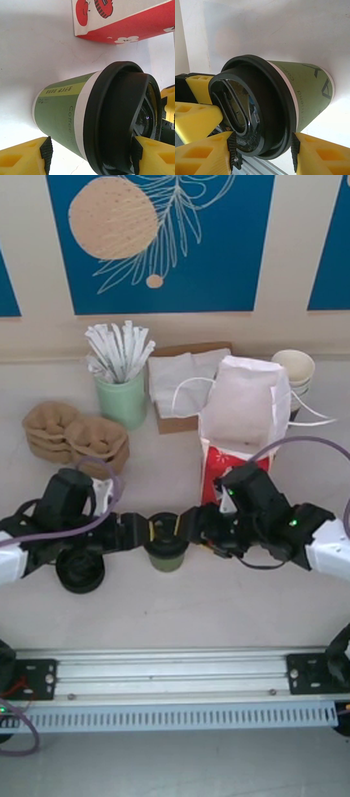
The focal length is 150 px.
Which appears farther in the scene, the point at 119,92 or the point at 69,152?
the point at 69,152

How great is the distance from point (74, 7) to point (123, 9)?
8.8 cm

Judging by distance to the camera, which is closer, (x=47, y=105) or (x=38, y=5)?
(x=47, y=105)

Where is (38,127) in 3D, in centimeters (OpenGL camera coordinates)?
(-5.7, -4.7, -17.3)

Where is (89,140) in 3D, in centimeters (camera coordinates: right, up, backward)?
(0.1, -3.0, -8.6)

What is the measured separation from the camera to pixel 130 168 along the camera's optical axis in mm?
85

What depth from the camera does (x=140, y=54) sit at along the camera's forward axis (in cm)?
36.9

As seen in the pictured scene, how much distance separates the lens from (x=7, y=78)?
0.156 meters

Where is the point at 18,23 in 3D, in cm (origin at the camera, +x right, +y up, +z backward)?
(-7.7, 7.1, -16.5)

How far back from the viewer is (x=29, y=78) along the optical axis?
0.173 meters

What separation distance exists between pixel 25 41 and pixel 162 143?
0.167 m

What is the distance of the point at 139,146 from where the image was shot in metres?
0.077

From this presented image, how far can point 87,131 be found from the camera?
0.087 m

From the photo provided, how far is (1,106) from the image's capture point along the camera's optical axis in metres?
0.152

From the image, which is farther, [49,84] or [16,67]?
[49,84]

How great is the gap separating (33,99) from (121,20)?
0.447 ft

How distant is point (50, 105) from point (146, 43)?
13.87 inches

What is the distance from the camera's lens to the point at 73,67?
0.720ft

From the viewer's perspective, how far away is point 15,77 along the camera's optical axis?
0.162m

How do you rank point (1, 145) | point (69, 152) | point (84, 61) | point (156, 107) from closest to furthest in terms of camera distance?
point (156, 107) → point (1, 145) → point (69, 152) → point (84, 61)

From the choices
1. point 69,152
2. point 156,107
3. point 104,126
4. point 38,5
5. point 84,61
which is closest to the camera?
point 104,126

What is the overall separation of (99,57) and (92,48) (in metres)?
0.021

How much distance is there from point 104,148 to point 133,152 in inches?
0.68
